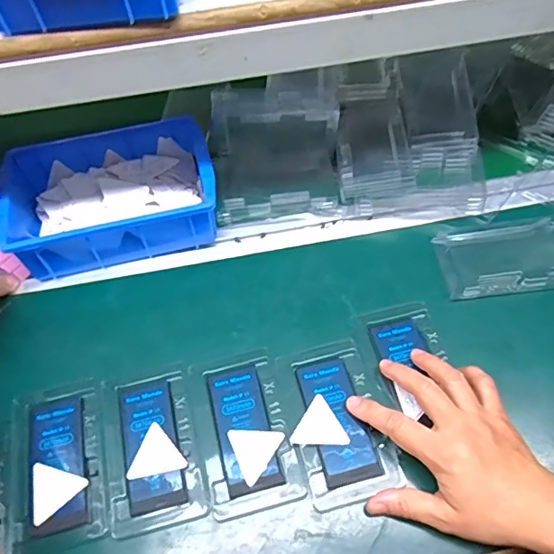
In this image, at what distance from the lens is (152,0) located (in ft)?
1.074

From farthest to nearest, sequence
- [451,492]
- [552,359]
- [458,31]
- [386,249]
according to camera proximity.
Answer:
1. [386,249]
2. [552,359]
3. [458,31]
4. [451,492]

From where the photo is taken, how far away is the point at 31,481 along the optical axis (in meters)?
0.403

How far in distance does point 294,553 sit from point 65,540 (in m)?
0.172

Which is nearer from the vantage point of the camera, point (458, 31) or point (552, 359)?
point (458, 31)

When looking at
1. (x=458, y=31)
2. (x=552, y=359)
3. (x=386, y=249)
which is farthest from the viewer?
(x=386, y=249)

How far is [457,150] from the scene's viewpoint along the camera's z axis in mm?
542

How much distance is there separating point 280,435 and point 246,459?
3.3 centimetres

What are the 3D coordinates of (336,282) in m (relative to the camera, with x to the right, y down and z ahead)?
(0.057, 0.006, 0.492)

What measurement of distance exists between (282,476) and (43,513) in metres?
0.184

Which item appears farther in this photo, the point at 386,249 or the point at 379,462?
the point at 386,249

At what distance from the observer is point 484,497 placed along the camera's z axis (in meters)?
0.352

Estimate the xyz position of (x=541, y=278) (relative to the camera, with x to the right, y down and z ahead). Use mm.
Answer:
(250, 1, 480)

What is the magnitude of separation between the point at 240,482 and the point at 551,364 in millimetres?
288

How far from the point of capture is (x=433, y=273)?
492mm

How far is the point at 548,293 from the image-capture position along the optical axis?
474 millimetres

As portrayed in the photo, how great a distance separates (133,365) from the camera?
0.448 m

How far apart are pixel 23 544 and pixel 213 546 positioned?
0.472 feet

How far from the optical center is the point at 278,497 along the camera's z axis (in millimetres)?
392

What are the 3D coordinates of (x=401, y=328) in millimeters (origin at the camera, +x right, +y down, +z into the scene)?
(112, 47, 460)

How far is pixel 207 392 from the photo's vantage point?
1.432 feet

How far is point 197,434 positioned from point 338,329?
15.3 centimetres
